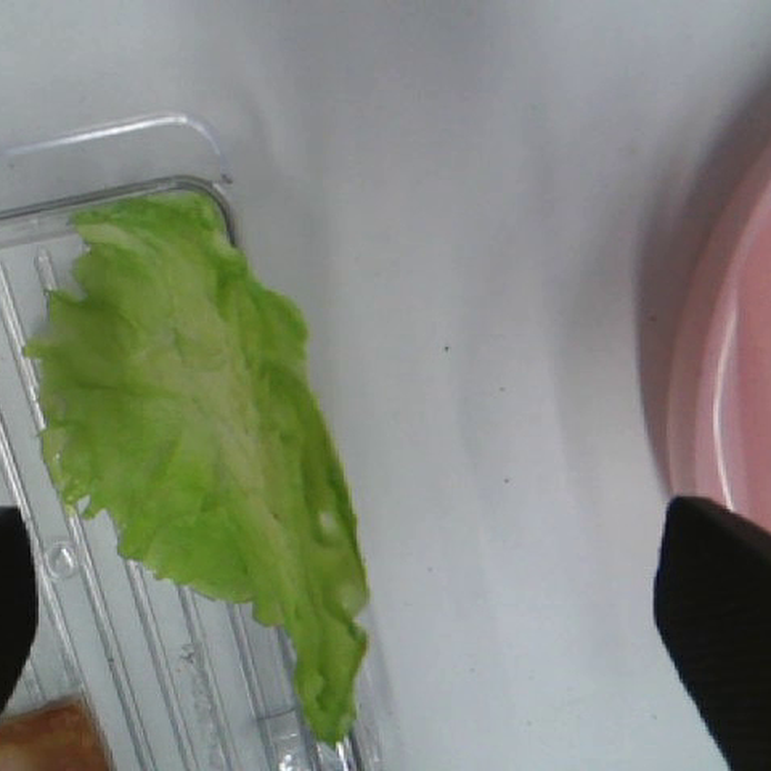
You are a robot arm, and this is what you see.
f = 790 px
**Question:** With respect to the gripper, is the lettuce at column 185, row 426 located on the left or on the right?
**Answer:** Hmm, left.

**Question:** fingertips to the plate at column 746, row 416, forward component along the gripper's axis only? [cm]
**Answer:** About 8.3 centimeters along the axis.

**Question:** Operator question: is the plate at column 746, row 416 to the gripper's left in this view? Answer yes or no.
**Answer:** no

